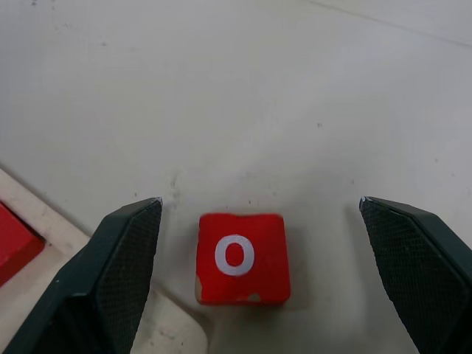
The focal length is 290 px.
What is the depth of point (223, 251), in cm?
9.6
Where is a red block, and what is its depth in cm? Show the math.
Location: (241, 252)
Edges: (197, 259), (287, 259)
Apparent size = 287 - 197 = 90 px
Real size: about 2.9 cm
Distance from the camera = focal length * real size / apparent size = 290 * 2.9 / 90 = 9.3 cm
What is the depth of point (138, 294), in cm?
7.6
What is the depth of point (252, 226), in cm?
10.1
